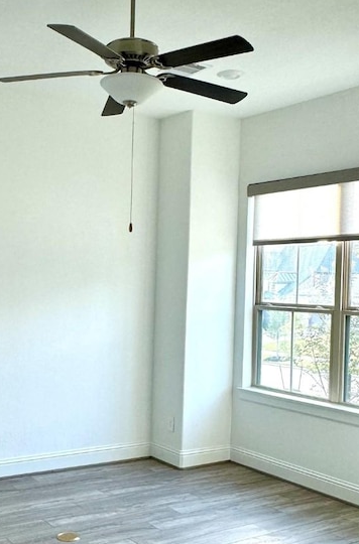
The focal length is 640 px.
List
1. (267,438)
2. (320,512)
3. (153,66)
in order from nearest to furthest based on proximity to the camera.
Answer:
1. (153,66)
2. (320,512)
3. (267,438)

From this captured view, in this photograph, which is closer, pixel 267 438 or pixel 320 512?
pixel 320 512

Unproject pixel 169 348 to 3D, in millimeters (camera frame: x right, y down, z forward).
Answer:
(-80, 631, 5271)

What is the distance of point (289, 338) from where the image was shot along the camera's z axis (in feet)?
16.4

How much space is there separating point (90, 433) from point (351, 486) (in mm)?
2022

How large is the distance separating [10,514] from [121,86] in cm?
268

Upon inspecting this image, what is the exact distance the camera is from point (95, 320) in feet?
16.8

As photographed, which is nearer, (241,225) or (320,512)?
(320,512)

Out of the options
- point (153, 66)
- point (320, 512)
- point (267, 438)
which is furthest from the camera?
point (267, 438)

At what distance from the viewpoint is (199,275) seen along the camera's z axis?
204 inches

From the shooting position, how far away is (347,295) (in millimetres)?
4551

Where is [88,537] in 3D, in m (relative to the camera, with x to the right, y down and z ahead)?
(-0.52, 1.53, 3.59)

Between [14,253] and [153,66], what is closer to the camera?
[153,66]

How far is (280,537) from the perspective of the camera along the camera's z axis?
3.70 metres

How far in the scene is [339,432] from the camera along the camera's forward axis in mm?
4448

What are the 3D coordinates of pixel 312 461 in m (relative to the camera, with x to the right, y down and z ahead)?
(0.96, 1.38, 4.64)

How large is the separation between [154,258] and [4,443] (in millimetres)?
1947

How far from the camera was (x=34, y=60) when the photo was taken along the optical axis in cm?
406

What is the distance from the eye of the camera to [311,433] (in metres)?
4.66

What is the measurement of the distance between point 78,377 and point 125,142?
1941 mm

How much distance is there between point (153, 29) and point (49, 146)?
161 cm

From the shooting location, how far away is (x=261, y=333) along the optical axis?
5285 millimetres

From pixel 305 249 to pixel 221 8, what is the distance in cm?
211
